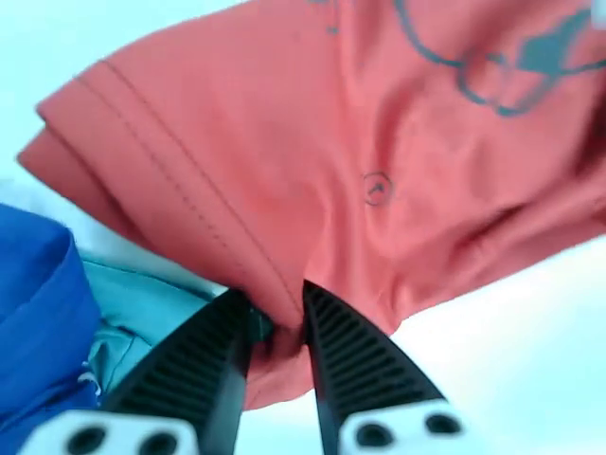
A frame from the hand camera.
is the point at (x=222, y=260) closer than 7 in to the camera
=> yes
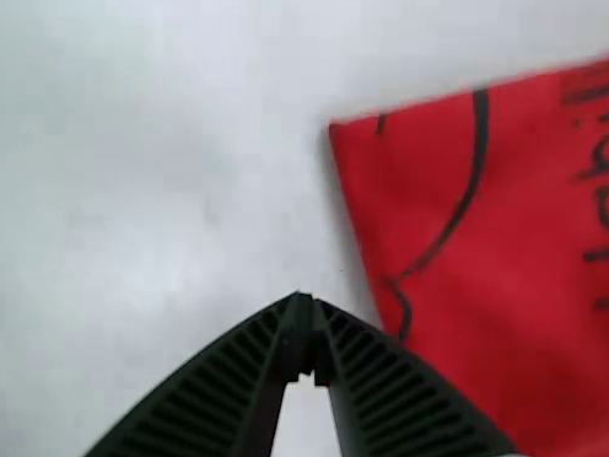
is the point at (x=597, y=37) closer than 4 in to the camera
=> no
